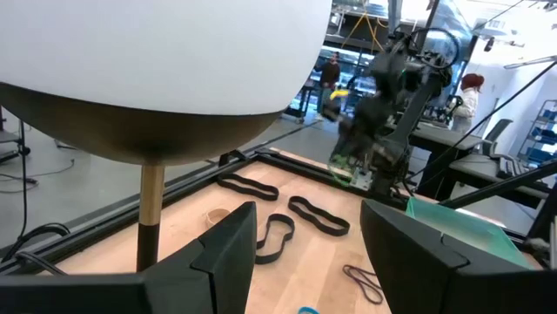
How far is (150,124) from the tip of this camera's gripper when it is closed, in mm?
72

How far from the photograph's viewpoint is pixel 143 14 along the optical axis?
9.7cm

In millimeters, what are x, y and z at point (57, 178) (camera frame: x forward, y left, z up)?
(2094, 1680, -137)

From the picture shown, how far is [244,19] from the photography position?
115mm

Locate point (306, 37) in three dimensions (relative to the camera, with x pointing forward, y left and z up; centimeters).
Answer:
(14.5, -1.3, 6.3)

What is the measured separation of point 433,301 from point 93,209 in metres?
2.203

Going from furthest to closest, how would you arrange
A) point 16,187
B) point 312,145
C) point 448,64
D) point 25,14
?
1. point 312,145
2. point 16,187
3. point 448,64
4. point 25,14

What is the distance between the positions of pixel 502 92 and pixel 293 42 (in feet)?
19.722

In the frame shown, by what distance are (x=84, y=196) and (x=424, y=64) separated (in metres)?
2.205

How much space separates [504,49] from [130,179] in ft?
19.074

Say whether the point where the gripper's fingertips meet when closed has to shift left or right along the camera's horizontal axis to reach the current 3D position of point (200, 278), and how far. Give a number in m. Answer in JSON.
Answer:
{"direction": "left", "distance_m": 0.026}

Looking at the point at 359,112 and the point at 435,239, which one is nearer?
the point at 435,239

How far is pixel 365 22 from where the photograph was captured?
4.570 meters

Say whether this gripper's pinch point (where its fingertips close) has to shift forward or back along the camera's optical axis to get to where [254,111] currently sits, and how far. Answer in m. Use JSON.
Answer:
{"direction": "forward", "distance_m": 0.028}

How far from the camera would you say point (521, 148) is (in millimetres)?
4469

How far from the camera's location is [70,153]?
2524mm

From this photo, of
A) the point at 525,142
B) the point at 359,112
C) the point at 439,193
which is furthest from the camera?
the point at 525,142

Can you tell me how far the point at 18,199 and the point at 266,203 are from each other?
2.021 m

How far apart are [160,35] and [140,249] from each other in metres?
0.175

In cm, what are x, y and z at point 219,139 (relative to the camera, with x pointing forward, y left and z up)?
(13.9, 3.0, 1.0)

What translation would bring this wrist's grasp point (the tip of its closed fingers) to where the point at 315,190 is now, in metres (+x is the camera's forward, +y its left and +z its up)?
(0.608, -0.078, -0.058)

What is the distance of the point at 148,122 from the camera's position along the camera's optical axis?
0.373ft

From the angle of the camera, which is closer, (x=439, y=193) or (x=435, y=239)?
(x=435, y=239)

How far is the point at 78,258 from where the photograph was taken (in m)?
0.344

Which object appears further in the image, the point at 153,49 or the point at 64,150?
the point at 64,150

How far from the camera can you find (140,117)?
0.363 feet

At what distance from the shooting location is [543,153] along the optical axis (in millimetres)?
4357
